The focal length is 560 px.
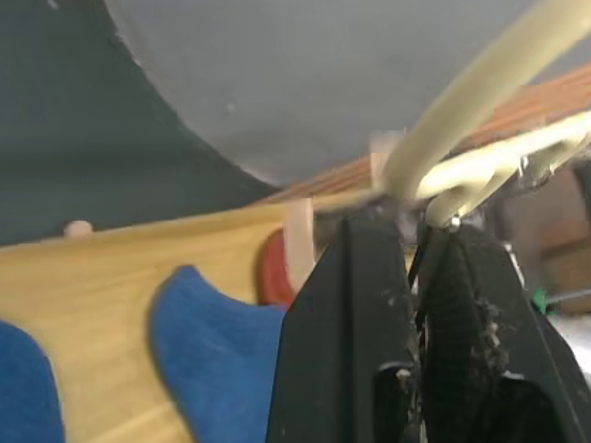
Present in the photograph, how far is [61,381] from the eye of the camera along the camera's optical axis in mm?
290

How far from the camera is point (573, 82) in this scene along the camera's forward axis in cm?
45.0

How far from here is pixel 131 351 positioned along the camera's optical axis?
12.42 inches

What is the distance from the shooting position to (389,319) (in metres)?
0.066

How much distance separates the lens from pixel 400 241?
0.256ft

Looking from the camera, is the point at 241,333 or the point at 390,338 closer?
the point at 390,338

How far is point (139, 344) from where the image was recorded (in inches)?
12.63

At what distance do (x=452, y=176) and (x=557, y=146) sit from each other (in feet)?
0.114

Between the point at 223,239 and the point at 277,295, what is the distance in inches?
2.10

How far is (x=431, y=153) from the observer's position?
0.073 meters

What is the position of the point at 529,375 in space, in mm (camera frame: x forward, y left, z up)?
(59, -26, -17)

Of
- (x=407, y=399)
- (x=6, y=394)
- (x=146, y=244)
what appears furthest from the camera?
(x=146, y=244)

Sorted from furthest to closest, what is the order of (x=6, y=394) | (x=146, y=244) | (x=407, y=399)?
(x=146, y=244), (x=6, y=394), (x=407, y=399)

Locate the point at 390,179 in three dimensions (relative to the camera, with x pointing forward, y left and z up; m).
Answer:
(0.079, -0.013, 0.006)

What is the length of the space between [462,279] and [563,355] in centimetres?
1.5

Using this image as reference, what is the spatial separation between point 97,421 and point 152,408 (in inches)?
1.14

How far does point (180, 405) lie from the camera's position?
1.055ft

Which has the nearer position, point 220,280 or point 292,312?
point 292,312

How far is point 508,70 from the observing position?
0.062 meters

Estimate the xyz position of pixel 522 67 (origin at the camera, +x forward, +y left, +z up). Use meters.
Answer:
(0.062, -0.026, 0.018)

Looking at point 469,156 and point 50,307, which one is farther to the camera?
point 50,307

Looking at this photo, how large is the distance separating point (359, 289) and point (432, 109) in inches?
0.98
